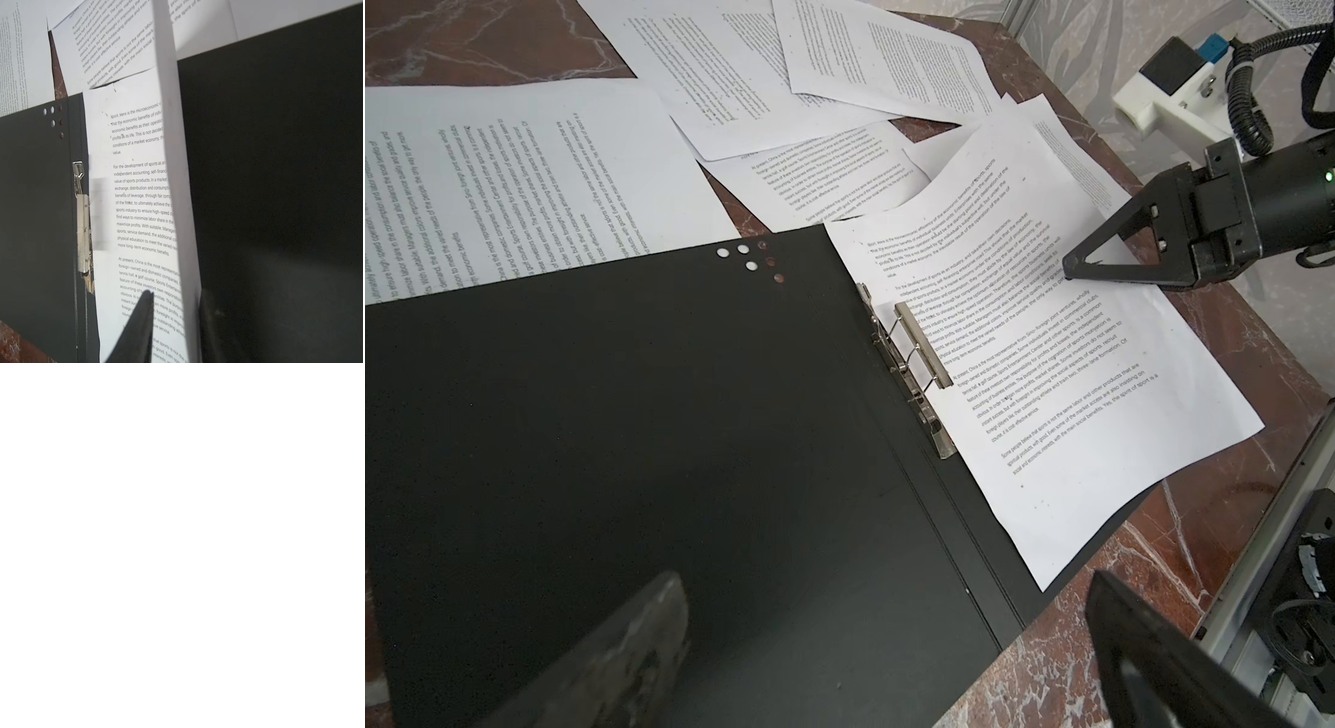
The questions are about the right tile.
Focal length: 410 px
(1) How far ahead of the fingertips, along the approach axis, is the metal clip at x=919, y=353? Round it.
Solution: 20 cm
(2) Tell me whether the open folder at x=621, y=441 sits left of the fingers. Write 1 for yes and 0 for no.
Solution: 1
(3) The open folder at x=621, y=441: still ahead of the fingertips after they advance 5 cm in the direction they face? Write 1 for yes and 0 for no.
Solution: 1
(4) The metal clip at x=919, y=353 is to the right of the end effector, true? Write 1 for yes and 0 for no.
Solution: 1
